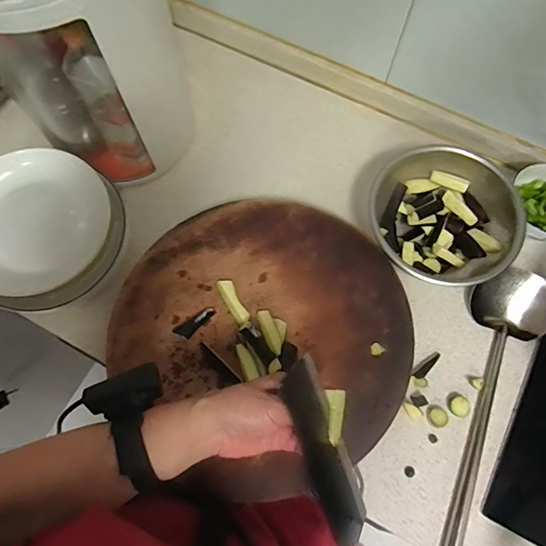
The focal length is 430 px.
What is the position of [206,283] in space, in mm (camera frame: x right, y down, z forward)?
(-91, 15, 590)

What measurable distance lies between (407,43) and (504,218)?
285mm

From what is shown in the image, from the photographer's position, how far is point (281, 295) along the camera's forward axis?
1.925 ft

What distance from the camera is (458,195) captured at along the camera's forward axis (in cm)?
63.0

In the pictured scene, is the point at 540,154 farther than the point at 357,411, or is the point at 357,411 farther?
the point at 540,154

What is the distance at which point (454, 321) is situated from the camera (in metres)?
0.611

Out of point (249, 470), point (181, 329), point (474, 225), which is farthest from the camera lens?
point (474, 225)

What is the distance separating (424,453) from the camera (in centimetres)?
55.6

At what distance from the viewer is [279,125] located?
0.694 m

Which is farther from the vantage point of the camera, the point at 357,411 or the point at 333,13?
the point at 333,13

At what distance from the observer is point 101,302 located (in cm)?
62.5

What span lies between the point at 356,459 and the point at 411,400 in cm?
11.2

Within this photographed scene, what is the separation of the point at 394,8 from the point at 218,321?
0.481 metres

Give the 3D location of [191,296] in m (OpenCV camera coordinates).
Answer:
(-0.110, 0.032, 0.583)

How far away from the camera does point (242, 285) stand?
1.932 ft

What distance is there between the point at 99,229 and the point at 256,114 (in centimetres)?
31.3

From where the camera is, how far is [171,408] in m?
0.388

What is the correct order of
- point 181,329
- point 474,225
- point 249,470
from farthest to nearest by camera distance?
point 474,225 → point 181,329 → point 249,470

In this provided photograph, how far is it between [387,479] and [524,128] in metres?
0.547

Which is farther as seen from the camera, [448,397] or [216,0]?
[216,0]

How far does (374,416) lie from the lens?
0.540 m

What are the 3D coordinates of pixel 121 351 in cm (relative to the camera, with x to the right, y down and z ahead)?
(-19.5, 10.1, 55.8)

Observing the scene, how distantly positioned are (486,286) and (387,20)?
1.295 ft
